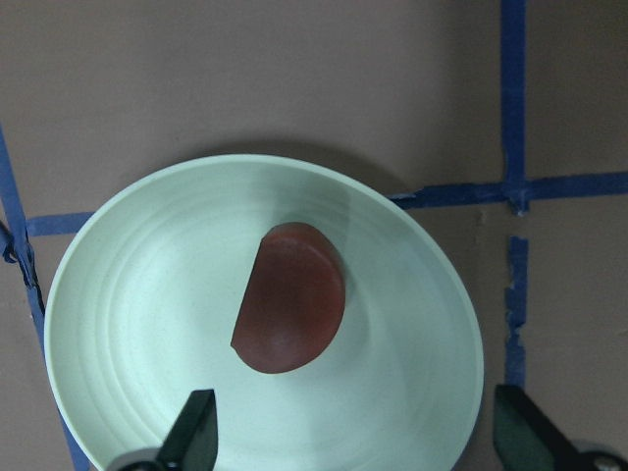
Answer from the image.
Q: Length of the straight line joining the point at (130, 310) and the point at (557, 234) in centimetres? Round it.
A: ~21 cm
Q: Length of the straight line joining the point at (165, 220) and the point at (118, 432) in centimetres? Round it.
A: ~11 cm
Q: Length of the straight line joining the point at (140, 346) and the point at (61, 312) in centimetres? Round it.
A: ~4 cm
Q: what is distance of the point at (118, 432) to the camera
(Unit: centimetres) Round it.
A: The depth is 23 cm.
Q: What distance separates the point at (557, 234) from the camera in centimetres? Round it.
A: I'd say 21 cm.
Q: What depth would a depth sensor at the camera report for the point at (165, 220) in centimetres? Round it.
A: I'd estimate 21 cm.
Q: Determine whether the point at (103, 75) is positioned at a distance of less than 40 cm from the camera. (yes/no)
A: Yes
